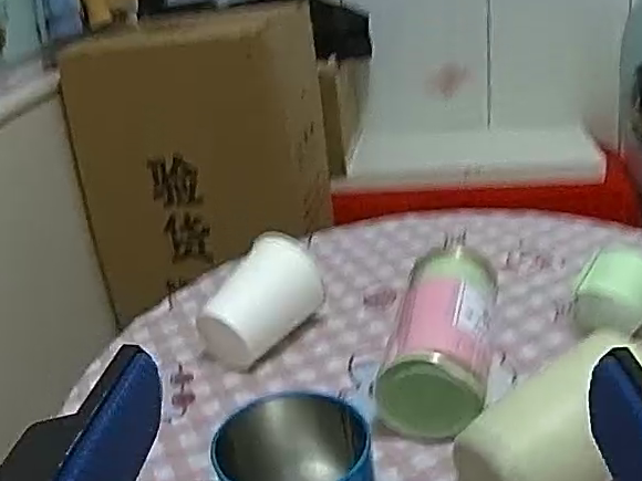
[request] Would the blue-black can at <293, 455> need a longer hook than the white paper cup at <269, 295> to pull it in to the camera?
[reply] No.
[request] Would the left arm have the shorter reach to the pink-green can at <428, 389>, if arms stood at the photo's left and right edges?
[reply] No.
[request] Sweeping your gaze from the left side of the picture, which of the pink-green can at <428, 389> or the blue-black can at <293, 455> would you notice earlier?
[reply] The blue-black can.
[request] Dragging both straight at the camera, does the white paper cup reach it before the blue-black can at <293, 455>?
[reply] No.
